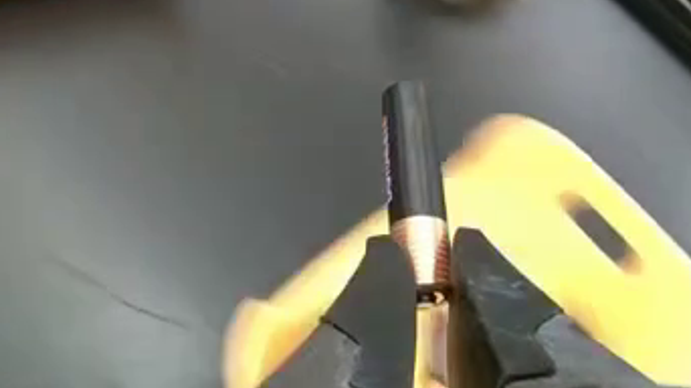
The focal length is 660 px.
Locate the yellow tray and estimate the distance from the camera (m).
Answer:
(576, 275), 0.246 m

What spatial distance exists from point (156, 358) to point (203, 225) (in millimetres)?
52

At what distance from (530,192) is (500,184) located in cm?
1.2

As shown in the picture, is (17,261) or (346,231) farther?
(346,231)

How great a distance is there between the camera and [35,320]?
0.679 ft

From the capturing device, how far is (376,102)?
12.21 inches

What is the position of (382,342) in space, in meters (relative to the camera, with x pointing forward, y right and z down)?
(0.071, 0.004, 0.016)

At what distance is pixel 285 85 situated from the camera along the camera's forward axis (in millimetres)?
295

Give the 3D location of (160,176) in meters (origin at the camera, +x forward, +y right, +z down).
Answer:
(0.249, -0.070, -0.007)

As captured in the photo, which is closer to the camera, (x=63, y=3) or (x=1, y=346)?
(x=1, y=346)

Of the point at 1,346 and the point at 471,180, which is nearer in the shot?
the point at 1,346

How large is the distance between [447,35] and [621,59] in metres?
0.125

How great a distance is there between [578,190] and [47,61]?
8.28 inches

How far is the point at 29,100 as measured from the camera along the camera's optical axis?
24.6 cm

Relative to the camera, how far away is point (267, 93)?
28.9cm

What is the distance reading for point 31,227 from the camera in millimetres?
222

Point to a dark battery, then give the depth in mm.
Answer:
[405, 164], 117 mm

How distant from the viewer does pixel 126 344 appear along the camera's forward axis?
0.214 m

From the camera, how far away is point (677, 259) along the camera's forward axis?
0.234 meters
